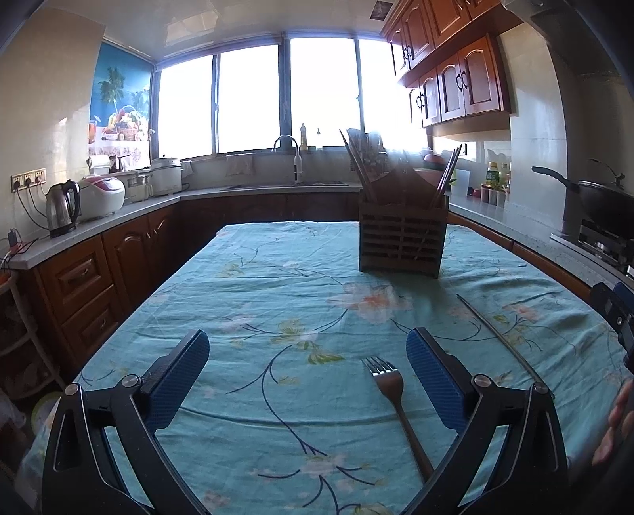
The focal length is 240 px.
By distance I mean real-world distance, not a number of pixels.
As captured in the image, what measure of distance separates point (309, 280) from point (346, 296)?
0.07 m

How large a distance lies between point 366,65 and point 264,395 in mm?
2451

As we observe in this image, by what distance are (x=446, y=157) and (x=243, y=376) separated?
6.961 feet

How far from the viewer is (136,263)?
3.250 feet

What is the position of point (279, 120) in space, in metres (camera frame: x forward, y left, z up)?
(1.857, 0.219, 1.204)

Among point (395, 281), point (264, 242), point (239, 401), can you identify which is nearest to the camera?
point (239, 401)

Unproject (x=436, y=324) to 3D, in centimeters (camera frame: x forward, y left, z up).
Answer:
(25.5, -15.7, -7.7)

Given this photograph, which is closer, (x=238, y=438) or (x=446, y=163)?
(x=238, y=438)

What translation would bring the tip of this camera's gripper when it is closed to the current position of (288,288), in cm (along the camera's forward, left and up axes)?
(22.3, 2.4, -0.6)

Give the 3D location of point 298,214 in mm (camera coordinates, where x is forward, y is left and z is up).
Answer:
(1426, 36, 268)

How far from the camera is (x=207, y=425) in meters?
0.14

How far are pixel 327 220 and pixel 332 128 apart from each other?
995mm

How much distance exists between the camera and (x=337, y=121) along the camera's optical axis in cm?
185.0

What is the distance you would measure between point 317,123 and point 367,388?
211.1 cm

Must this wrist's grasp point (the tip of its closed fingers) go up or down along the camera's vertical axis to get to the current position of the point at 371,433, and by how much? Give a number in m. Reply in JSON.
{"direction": "down", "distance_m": 0.090}

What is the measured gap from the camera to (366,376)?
0.640ft

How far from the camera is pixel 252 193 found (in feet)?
4.51

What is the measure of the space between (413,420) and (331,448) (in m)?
0.07

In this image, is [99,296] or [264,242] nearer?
[264,242]

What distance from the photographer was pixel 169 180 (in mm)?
1597

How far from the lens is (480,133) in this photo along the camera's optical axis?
3.739 feet

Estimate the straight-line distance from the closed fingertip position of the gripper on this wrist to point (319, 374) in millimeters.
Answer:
97

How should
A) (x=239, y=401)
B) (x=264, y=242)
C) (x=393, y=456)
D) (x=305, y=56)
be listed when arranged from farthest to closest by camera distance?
(x=305, y=56) > (x=264, y=242) > (x=239, y=401) > (x=393, y=456)

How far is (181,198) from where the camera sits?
139.6 centimetres

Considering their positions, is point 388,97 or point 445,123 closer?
point 445,123

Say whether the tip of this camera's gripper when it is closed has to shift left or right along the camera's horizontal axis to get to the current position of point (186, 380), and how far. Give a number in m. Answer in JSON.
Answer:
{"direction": "left", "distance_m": 0.047}

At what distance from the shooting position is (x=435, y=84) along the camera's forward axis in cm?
112.3
